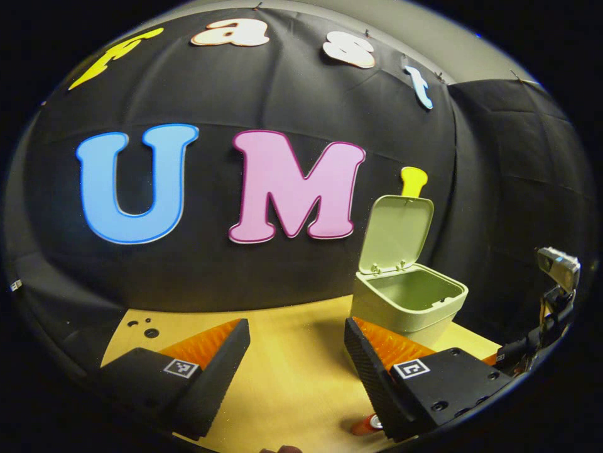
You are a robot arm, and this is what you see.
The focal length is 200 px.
camera to the spot at [414, 220] distance pls
(in cm)
42.0
Distance, the spot at [278, 234] to the spot at [414, 220] in cm?
34.1
If I'm looking through this camera, how far away is the spot at [126, 272] in cm?
37.1
Is it the case that the spot at [259, 95] is closer to the camera than the spot at [179, 311]?
yes
How far into the scene is the spot at [144, 237], counting from the camera in cm?
36.5
does the spot at [278, 234] sit further than 40 cm away from the lens
yes
